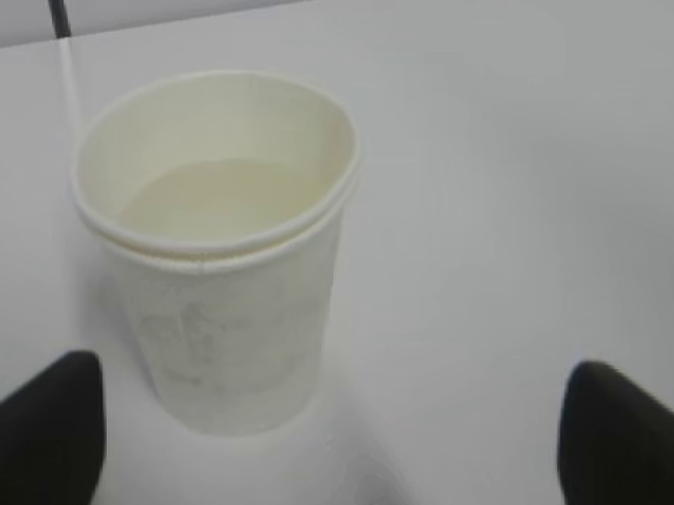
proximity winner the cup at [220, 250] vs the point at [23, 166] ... The cup at [220, 250].
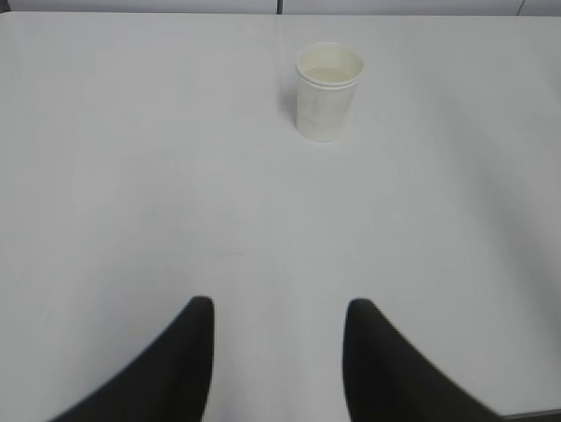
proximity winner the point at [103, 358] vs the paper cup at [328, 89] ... The point at [103, 358].
